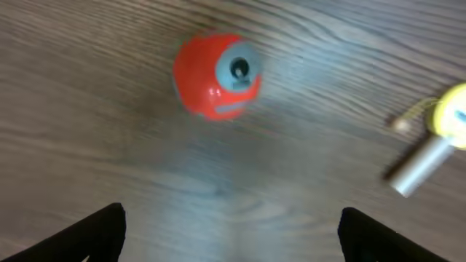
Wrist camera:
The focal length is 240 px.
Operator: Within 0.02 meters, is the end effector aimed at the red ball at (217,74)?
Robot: no
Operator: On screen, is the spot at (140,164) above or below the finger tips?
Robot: above
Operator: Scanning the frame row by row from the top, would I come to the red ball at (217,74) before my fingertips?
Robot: yes
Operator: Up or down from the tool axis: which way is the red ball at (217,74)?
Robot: up
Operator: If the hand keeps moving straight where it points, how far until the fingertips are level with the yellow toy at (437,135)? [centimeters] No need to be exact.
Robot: 9 centimeters
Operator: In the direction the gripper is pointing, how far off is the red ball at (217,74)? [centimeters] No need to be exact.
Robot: 6 centimeters
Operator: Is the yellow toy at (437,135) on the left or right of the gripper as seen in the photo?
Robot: right
